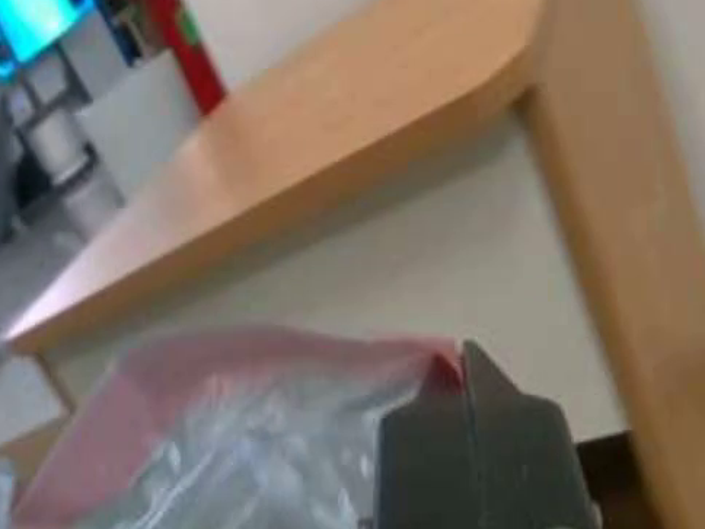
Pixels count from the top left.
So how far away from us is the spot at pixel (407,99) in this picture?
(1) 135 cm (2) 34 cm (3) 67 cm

2

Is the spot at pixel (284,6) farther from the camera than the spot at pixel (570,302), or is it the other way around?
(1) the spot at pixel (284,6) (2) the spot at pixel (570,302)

1

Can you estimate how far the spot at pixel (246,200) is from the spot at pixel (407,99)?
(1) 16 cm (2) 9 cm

2

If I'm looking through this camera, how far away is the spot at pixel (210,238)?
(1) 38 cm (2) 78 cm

1

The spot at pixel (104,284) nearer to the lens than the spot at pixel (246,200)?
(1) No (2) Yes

1

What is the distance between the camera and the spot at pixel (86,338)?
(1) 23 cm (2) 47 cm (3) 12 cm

2

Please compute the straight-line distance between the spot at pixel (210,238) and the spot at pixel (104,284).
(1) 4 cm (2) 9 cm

2

